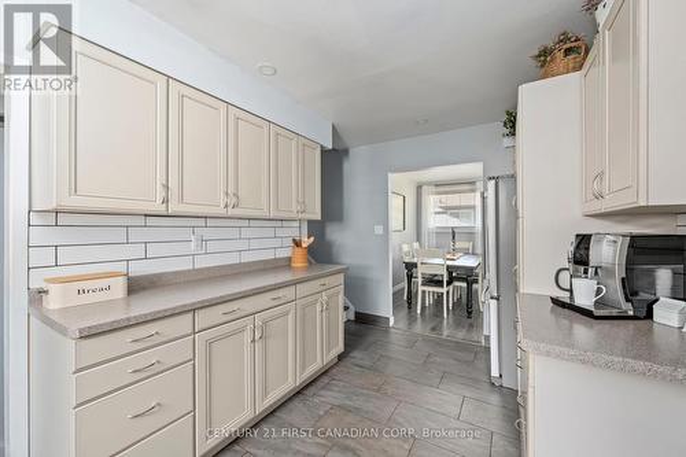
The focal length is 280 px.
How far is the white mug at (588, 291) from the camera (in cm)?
123.8
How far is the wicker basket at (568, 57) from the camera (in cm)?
149.5
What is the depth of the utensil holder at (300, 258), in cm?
273.0
